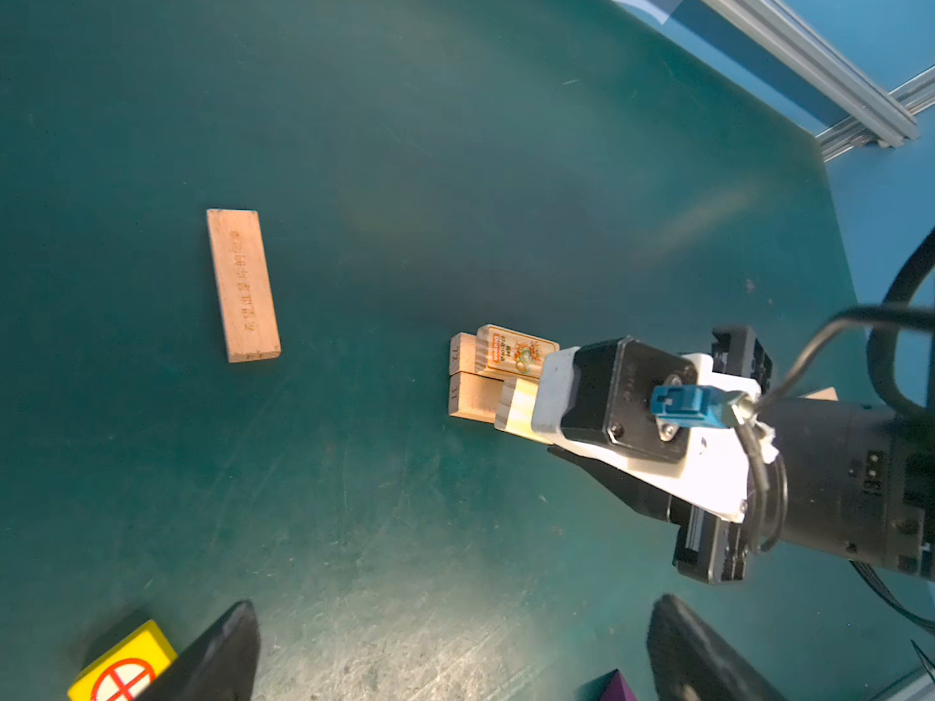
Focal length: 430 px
To be level with the tower at x=476, y=374, the gripper must still advance 19.1 centimetres.
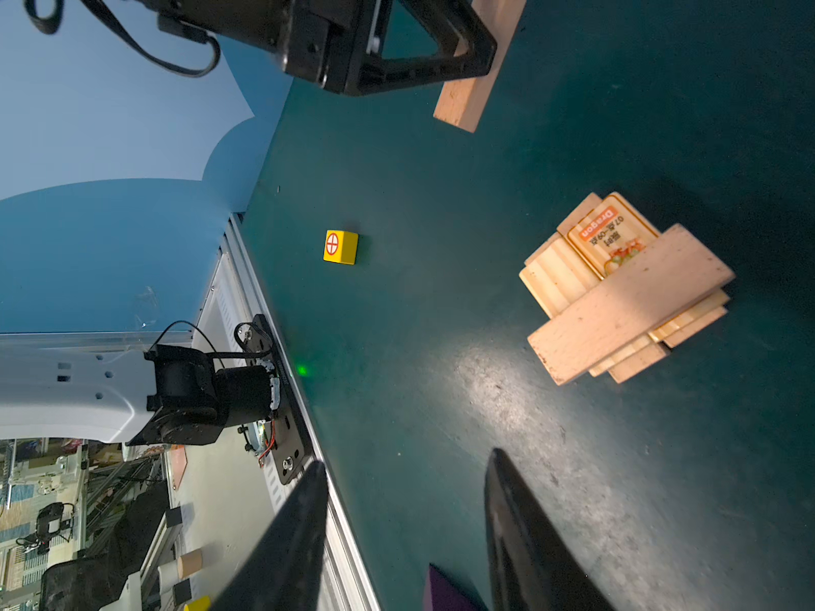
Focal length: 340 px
To be level with the yellow cube at x=340, y=247, the gripper must still advance 24.7 centimetres.
